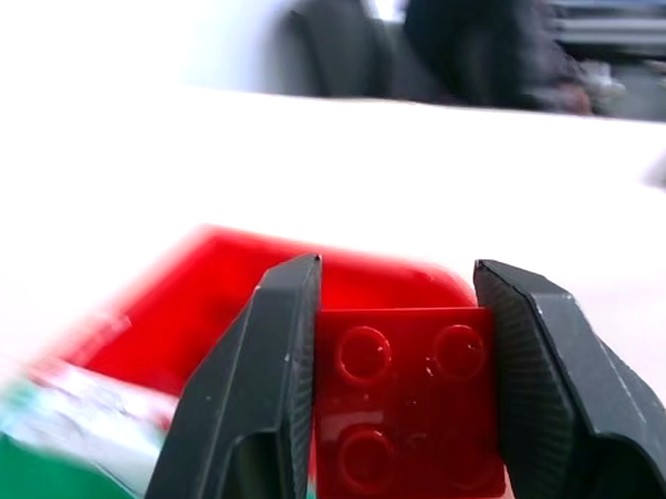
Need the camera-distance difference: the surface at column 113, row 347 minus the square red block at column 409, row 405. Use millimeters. 153 mm
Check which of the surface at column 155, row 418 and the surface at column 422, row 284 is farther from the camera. the surface at column 422, row 284
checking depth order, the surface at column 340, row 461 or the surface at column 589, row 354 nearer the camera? the surface at column 589, row 354
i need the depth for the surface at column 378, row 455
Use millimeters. 85 mm
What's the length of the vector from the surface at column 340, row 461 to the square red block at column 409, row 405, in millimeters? 15 mm
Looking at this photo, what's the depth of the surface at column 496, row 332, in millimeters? 86 mm
